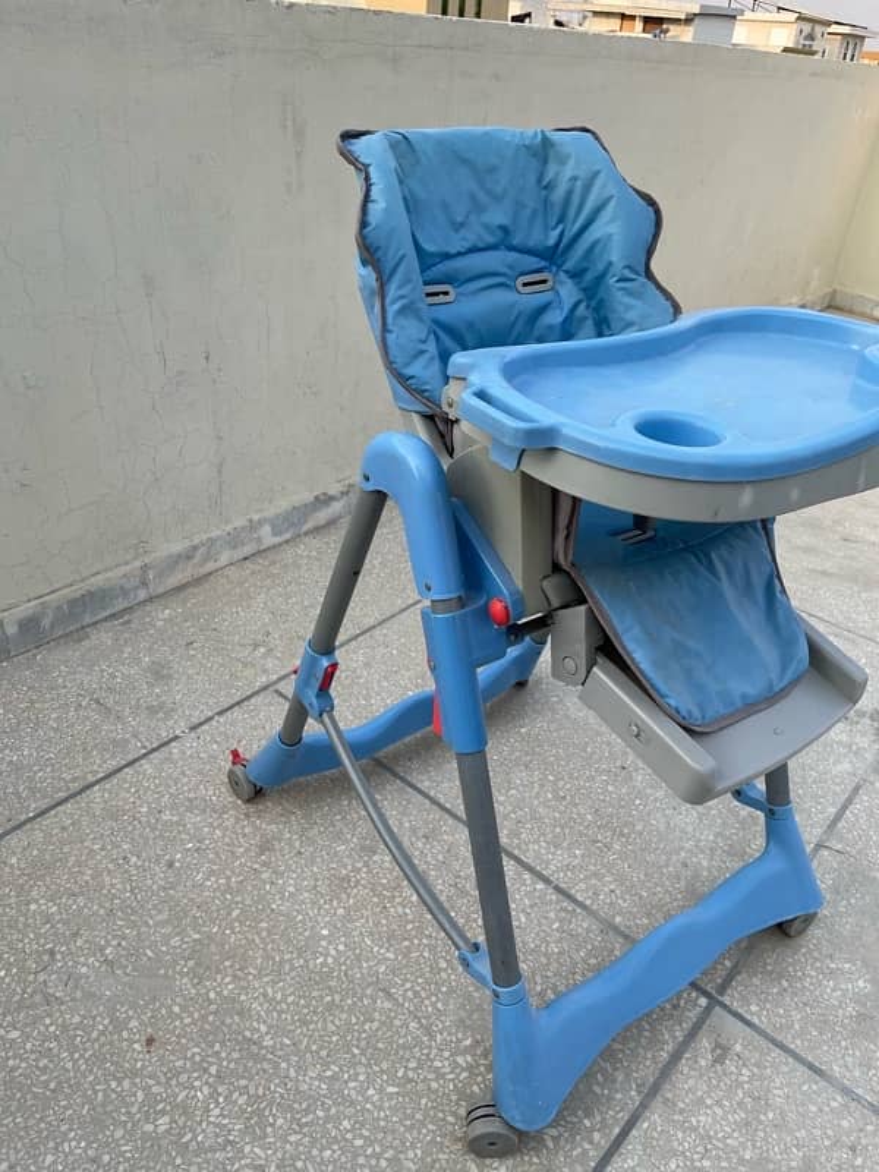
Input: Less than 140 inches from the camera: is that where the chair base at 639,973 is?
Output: Yes
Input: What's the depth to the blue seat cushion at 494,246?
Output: The estimated depth of the blue seat cushion at 494,246 from the camera is 147 centimetres.
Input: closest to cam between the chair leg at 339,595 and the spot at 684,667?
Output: Between the chair leg at 339,595 and the spot at 684,667, the one closer to the camera is the spot at 684,667.
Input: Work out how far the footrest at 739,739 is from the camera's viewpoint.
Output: In camera coordinates, the footrest at 739,739 has a depth of 129 centimetres.
